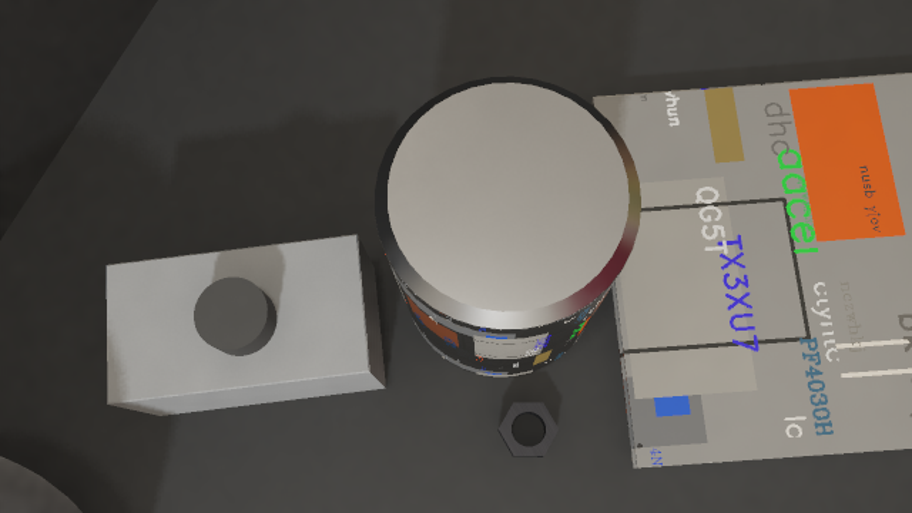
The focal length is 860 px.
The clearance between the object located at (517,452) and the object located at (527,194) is 10 millimeters.
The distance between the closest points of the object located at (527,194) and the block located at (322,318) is 12 millimeters.
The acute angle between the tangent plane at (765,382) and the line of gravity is 90°.
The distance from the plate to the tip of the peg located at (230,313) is 13 millimeters.
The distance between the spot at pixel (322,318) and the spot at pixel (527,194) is 93 millimeters.
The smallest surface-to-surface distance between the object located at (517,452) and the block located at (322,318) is 46 millimeters.
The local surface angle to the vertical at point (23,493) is 3°.
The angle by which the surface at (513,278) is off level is 0°.
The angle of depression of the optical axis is 75°.
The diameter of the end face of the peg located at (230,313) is 24 millimeters.
